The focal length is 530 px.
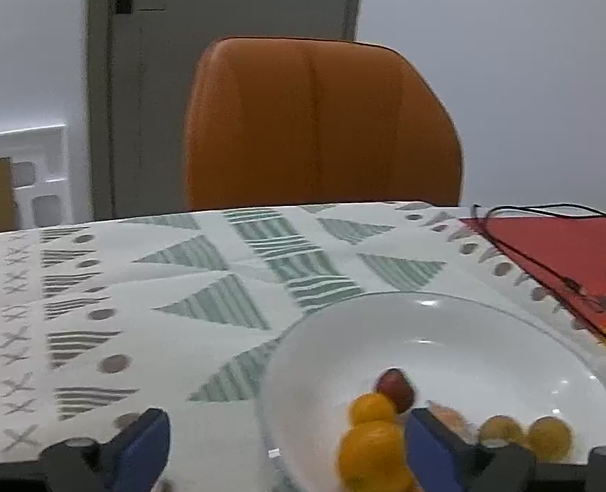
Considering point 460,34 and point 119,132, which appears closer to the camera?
point 460,34

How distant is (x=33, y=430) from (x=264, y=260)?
237 millimetres

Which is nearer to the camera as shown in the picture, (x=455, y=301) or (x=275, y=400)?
(x=275, y=400)

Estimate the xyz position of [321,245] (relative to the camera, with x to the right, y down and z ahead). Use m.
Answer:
(0.016, 0.000, 0.459)

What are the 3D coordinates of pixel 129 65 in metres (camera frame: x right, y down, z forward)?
(-0.530, -0.568, 1.495)

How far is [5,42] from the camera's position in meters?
1.310

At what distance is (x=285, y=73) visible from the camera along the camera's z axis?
30.37 inches

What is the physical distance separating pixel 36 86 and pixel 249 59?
1021 mm

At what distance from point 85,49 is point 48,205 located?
0.510 m

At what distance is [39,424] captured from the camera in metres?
0.244

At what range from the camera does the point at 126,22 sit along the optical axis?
143.2cm

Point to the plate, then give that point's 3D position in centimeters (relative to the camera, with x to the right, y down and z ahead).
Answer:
[443,311], at (9.3, 4.2, 33.3)

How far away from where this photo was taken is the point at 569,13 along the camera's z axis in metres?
0.897

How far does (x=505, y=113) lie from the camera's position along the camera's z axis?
1.132m

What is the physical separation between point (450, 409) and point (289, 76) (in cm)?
62.6

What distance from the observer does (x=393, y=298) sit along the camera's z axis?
1.093 ft

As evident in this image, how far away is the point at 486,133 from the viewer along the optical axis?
1.207 metres

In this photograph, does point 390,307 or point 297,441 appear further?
point 390,307
